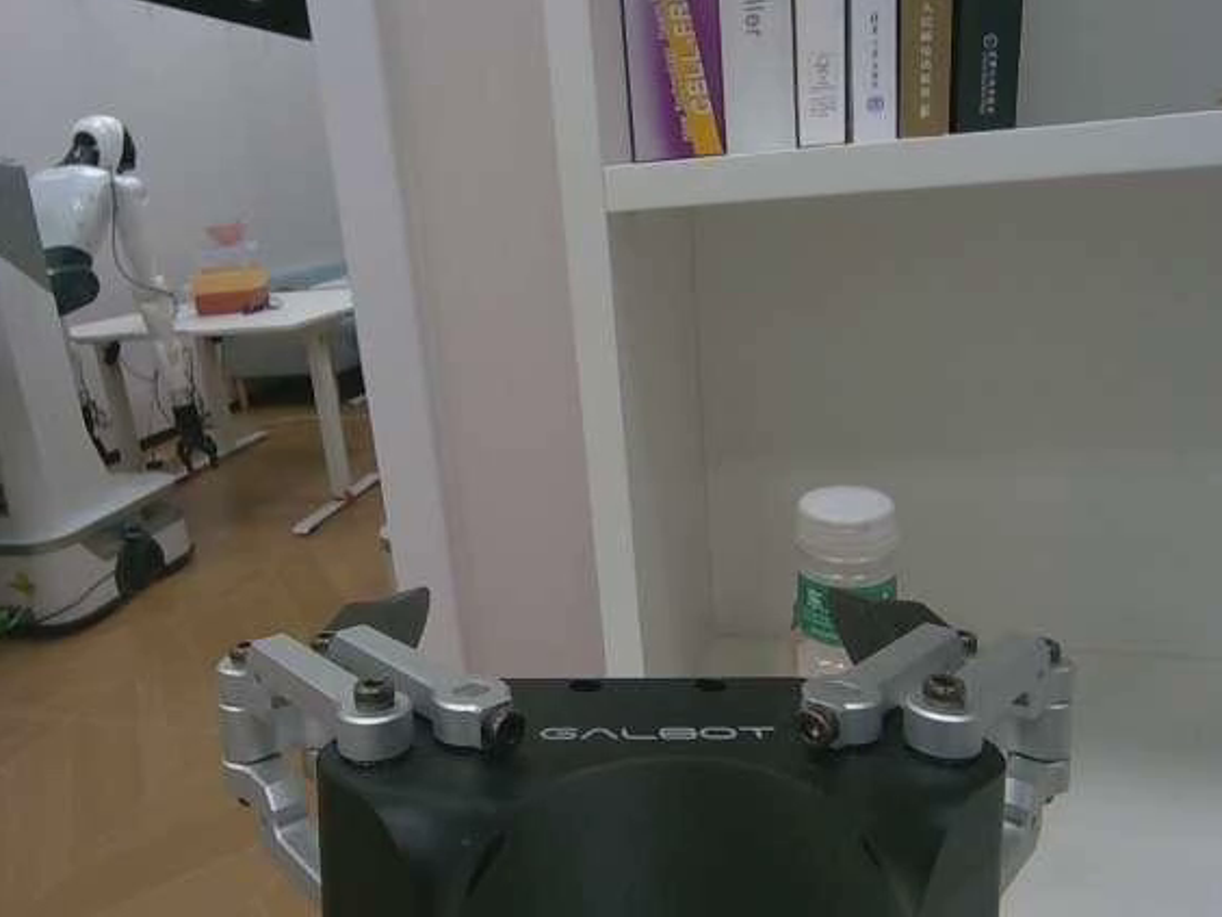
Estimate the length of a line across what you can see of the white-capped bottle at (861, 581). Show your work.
Real span ~ 4.0 cm
Endpoints: (799, 580), (896, 582)
Span in the image = sqrt((896 - 799)**2 + (582 - 580)**2) = 97 px
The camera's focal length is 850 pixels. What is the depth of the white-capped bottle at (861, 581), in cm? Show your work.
Distance from the camera = focal length * real span / span in the image = 850 * 4.0 / 97 = 35.1 cm
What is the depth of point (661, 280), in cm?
46.1
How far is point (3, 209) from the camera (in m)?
2.132
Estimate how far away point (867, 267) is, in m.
0.548
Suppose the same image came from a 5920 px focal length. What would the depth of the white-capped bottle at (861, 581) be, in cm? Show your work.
Distance from the camera = focal length * real span / span in the image = 5920 * 4.0 / 97 = 244.1 cm
